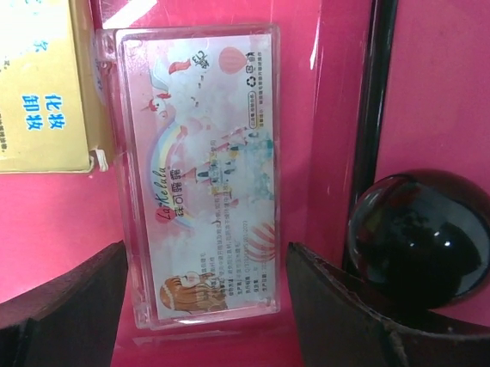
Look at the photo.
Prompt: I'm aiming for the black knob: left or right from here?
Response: right

